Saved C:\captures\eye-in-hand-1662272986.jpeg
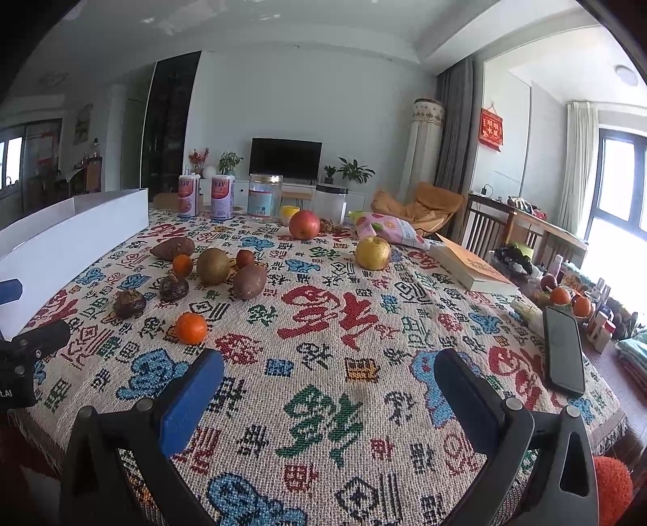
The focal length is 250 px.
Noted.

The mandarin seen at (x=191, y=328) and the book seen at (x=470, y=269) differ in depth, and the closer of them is the mandarin.
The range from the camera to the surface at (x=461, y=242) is 2.245 m.
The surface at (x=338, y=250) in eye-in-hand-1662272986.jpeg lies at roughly 0.508 m from the camera.
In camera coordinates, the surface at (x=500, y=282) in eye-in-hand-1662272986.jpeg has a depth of 0.424 m.
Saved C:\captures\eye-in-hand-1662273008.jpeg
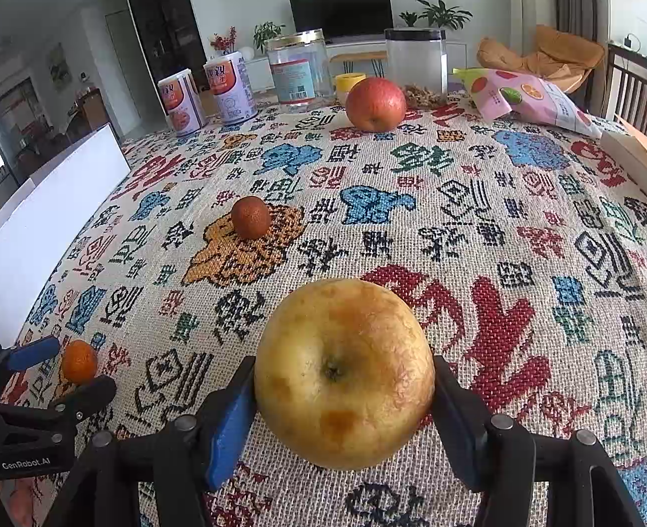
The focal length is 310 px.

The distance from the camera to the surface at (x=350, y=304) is 0.098 m.
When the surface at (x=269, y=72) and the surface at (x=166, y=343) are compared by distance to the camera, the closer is the surface at (x=166, y=343).
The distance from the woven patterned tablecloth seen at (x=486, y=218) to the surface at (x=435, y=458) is 0.166 m.
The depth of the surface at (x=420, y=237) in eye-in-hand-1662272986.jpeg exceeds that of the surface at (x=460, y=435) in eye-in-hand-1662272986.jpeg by 0.467 m.
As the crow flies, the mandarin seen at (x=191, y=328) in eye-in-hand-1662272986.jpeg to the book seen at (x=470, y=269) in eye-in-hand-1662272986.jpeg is 0.484 m.
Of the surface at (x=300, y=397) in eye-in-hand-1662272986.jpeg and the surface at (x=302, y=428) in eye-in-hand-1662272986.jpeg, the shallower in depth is the surface at (x=302, y=428) in eye-in-hand-1662272986.jpeg.
